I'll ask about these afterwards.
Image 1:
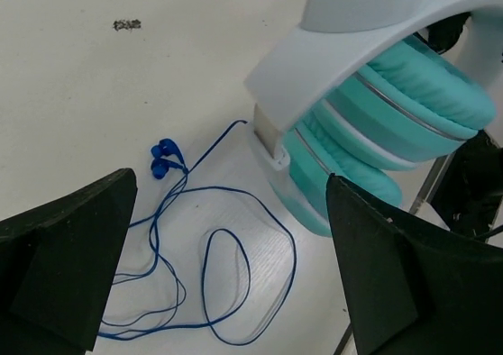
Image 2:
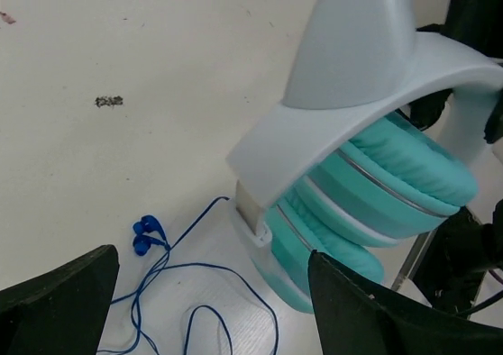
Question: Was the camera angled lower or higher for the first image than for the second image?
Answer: lower

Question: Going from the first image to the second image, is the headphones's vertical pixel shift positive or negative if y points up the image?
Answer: negative

